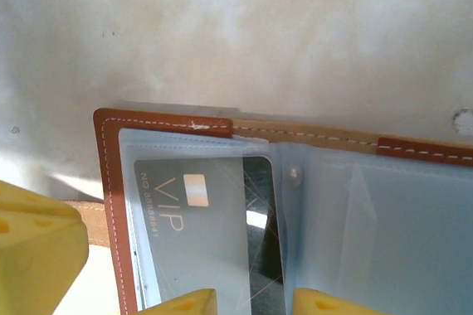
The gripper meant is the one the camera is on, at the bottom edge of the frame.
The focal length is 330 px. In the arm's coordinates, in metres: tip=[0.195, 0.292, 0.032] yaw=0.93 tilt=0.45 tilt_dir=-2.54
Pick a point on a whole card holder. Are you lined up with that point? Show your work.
Whole card holder: pixel (411, 237)
Spot straight below the gripper: (271, 279)
Error right in the image ≈ 0.037 m
Error up in the image ≈ 0.020 m
Image right, in the arm's axes = (cos(yaw), sin(yaw)) = (cos(0.93), sin(0.93)) = (0.598, 0.802)
Image up, in the arm's axes = (-sin(yaw), cos(yaw)) = (-0.802, 0.598)
Move = error right * image right + error up * image up = 0.037 * (0.598, 0.802) + 0.020 * (-0.802, 0.598) = (0.006, 0.042) m
Target = tip + move = (0.195, 0.292) + (0.006, 0.042) = (0.201, 0.334) m
Length of the move = sqrt(0.006^2 + 0.042^2) = 0.042 m
Lined up (within 0.02 m)? 0.042 >= 0.02, so no
